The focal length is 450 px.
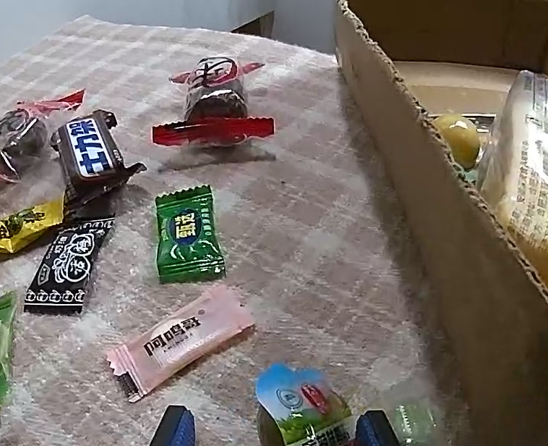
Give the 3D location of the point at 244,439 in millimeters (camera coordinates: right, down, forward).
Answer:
(-8, 61, 115)

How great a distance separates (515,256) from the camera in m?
0.08

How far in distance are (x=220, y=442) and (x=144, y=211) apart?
0.356 feet

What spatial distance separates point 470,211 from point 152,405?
10.4 centimetres

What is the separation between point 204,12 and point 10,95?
382mm

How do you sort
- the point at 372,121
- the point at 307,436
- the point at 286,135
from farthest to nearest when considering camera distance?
1. the point at 286,135
2. the point at 372,121
3. the point at 307,436

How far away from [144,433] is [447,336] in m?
0.10

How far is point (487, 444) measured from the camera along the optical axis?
0.336 ft

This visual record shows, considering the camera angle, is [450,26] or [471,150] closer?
[471,150]

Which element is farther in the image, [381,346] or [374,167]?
[374,167]

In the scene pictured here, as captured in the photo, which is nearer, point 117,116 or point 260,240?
point 260,240

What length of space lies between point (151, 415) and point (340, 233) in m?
0.10

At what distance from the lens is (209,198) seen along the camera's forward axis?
18.6cm

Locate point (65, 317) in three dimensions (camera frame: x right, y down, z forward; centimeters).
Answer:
(-7.8, 3.3, 15.0)

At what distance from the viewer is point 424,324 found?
0.14 m

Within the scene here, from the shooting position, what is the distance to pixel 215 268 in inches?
6.25

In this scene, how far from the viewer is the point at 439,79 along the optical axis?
250 millimetres

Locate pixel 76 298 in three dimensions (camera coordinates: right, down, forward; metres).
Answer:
(-0.073, 0.026, 0.152)

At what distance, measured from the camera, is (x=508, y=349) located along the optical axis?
0.282 ft

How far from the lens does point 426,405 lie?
119 mm

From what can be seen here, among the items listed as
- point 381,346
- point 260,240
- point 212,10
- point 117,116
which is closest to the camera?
point 381,346

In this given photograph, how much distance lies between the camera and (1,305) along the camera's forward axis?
0.15m

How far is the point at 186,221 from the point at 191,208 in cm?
1.0
